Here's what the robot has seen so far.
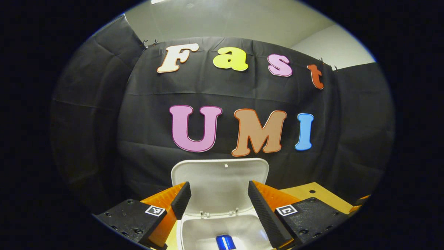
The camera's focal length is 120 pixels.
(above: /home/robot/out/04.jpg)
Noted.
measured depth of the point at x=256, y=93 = 63.6 cm
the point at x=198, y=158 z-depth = 64.2 cm
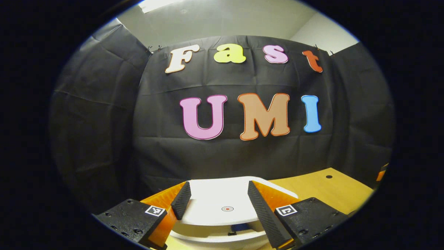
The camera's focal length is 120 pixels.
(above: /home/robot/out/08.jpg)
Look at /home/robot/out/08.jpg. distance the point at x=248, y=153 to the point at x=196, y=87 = 57.0 cm
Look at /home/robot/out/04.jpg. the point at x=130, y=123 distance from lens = 60.4 cm
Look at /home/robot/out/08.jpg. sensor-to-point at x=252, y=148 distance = 66.6 cm
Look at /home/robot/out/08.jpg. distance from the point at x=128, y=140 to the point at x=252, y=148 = 82.5 cm
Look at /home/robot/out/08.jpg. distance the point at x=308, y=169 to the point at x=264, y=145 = 44.6 cm
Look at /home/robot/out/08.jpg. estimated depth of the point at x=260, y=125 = 65.5 cm
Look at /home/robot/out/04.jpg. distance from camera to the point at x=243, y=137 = 63.4 cm
